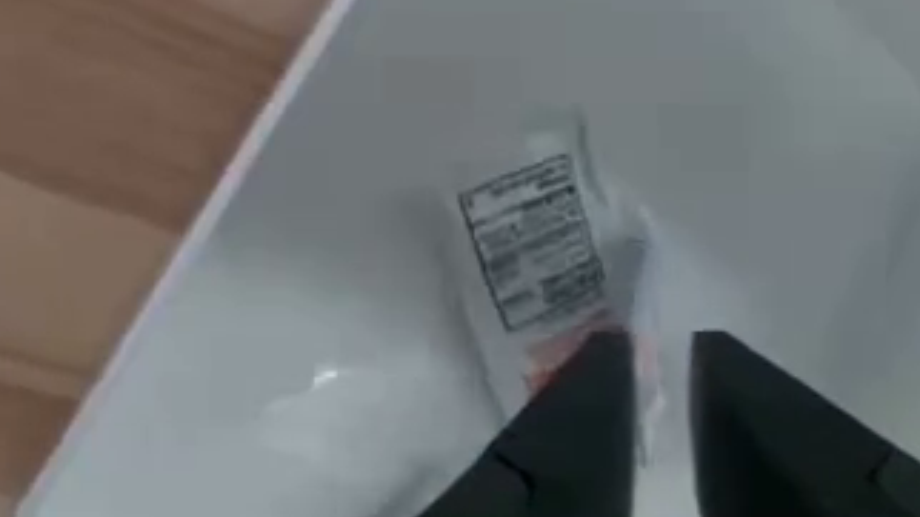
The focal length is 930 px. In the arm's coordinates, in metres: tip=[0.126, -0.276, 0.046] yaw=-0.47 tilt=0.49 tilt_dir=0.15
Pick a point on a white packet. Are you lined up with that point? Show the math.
White packet: pixel (550, 244)
Going straight down, the gripper lands at: (516, 285)
Gap right in the image: about 0.007 m
Gap up in the image: about 0.007 m
Image right, in the arm's axes = (cos(yaw), sin(yaw)) = (cos(-0.47), sin(-0.47)) = (0.892, -0.453)
Image up, in the arm's axes = (-sin(yaw), cos(yaw)) = (0.453, 0.892)
Move = gap right * image right + gap up * image up = 0.007 * (0.892, -0.453) + 0.007 * (0.453, 0.892) = (0.009, 0.003) m
New position = tip + move = (0.126, -0.276) + (0.009, 0.003) = (0.135, -0.273) m
Distance to move = sqrt(0.009^2 + 0.003^2) = 0.009 m
Lined up (within 0.02 m)? 0.009 < 0.02, so yes
